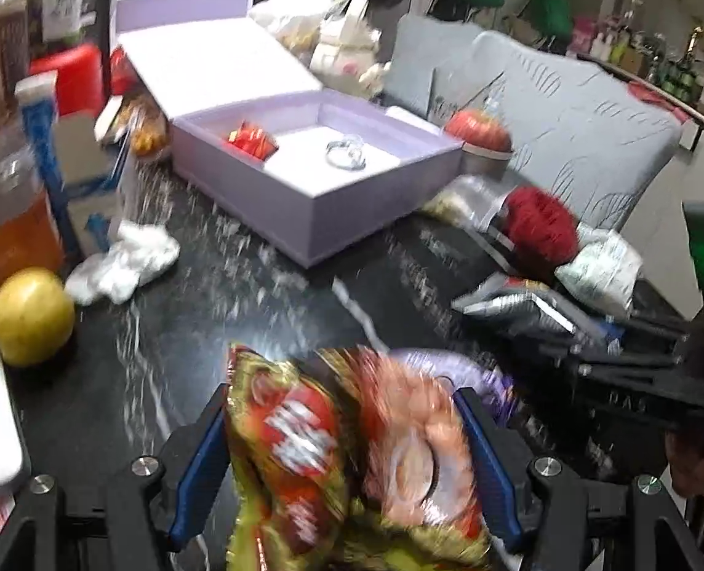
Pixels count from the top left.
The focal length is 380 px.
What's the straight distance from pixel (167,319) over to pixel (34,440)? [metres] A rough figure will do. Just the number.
0.12
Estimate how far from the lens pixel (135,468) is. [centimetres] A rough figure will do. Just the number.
7
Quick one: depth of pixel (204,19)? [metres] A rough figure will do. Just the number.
0.44
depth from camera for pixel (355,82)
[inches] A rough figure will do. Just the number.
19
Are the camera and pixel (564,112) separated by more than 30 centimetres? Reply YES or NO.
YES
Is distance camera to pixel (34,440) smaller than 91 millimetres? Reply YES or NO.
NO
